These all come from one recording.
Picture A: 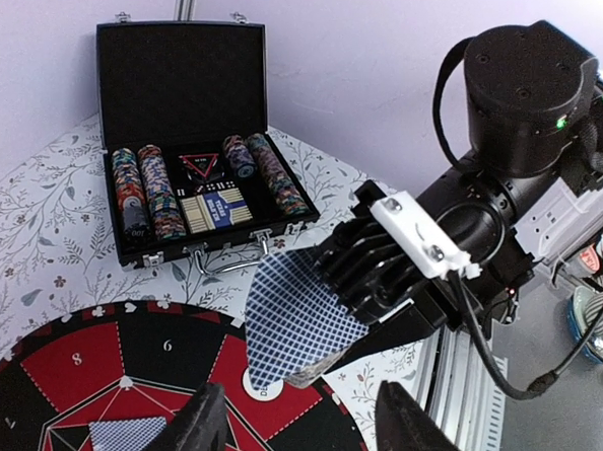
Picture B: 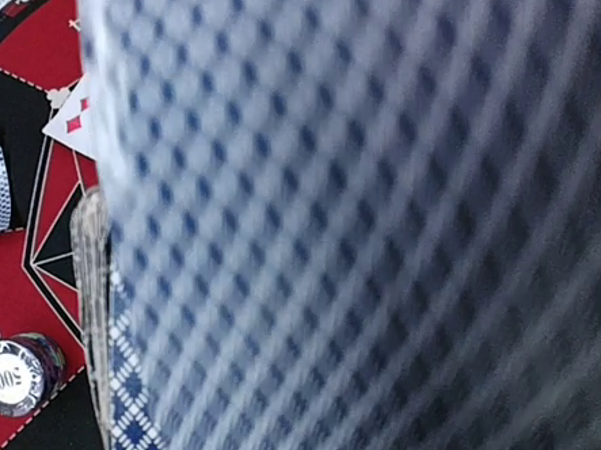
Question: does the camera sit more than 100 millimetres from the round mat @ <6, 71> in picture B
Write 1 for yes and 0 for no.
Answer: 1

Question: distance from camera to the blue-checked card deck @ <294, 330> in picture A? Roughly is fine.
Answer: about 139 millimetres

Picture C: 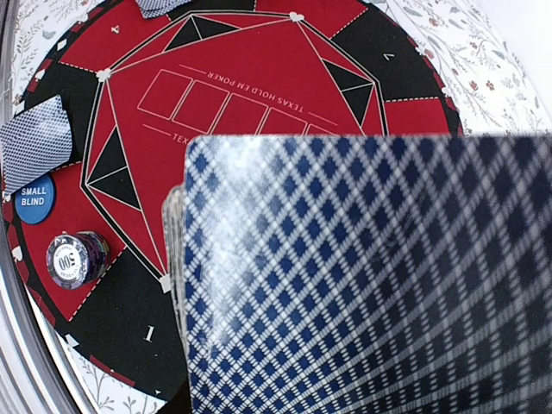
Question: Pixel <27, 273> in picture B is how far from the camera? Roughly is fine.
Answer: about 233 millimetres

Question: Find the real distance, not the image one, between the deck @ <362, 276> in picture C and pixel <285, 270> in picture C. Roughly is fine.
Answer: about 12 millimetres

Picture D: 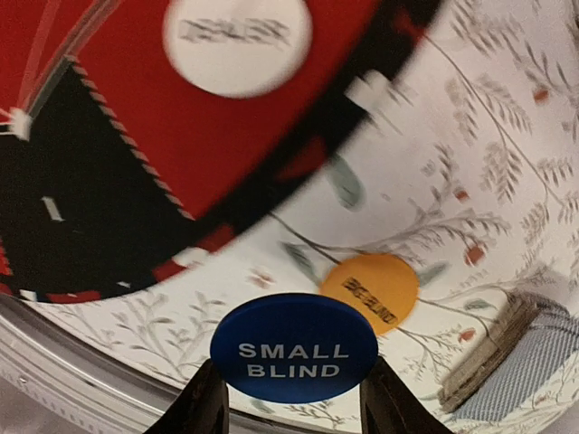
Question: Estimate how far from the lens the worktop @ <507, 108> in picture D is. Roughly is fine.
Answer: about 100 millimetres

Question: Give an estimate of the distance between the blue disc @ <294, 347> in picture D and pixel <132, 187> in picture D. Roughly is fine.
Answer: about 88 millimetres

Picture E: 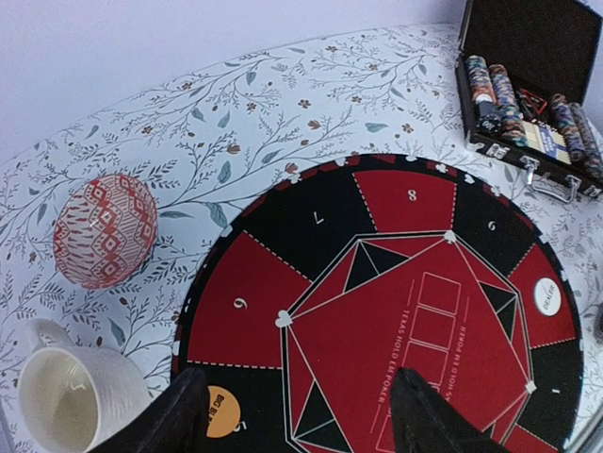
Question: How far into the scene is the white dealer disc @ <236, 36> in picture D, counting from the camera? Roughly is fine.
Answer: about 91 millimetres

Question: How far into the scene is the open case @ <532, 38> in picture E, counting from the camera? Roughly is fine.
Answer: about 407 millimetres

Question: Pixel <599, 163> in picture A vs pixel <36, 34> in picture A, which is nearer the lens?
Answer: pixel <599, 163> in picture A

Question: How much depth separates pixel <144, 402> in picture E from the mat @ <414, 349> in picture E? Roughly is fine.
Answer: about 42 millimetres

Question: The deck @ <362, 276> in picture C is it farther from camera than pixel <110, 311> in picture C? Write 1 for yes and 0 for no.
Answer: 0

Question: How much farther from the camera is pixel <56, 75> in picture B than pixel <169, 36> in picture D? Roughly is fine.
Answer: 176 millimetres

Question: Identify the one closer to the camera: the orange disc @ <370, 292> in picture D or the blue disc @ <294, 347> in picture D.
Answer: the blue disc

